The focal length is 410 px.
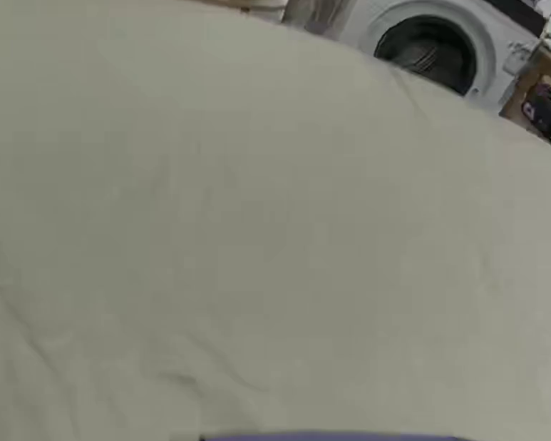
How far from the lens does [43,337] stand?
6.10 inches

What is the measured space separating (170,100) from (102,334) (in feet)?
0.741

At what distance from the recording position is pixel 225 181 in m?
0.276

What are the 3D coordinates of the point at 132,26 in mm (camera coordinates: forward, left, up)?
(443, 160, 241)

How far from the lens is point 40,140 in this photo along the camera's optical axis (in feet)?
0.799

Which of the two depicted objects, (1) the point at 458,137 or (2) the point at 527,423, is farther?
(1) the point at 458,137

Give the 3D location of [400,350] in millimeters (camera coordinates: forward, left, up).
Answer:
(230, -77, -74)

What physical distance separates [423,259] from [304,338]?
14.1cm

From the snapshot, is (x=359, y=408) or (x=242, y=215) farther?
(x=242, y=215)

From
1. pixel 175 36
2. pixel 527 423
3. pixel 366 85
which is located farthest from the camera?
pixel 366 85

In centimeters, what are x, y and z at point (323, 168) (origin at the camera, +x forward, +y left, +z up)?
(33.6, -4.0, 4.3)

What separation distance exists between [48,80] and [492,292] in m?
0.413

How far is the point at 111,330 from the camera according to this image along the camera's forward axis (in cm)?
17.1

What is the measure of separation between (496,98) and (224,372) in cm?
142.0

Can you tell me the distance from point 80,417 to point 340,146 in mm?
314

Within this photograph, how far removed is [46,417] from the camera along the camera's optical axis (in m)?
0.132

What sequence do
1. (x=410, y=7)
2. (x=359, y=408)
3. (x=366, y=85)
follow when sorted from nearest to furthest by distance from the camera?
(x=359, y=408)
(x=366, y=85)
(x=410, y=7)

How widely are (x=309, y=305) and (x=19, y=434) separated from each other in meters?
0.163

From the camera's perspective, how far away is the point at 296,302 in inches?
8.83

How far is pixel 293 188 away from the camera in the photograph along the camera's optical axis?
0.982 feet

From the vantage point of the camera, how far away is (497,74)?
1.188 metres

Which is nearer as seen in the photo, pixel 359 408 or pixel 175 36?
pixel 359 408

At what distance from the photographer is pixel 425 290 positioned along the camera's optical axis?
0.912 ft
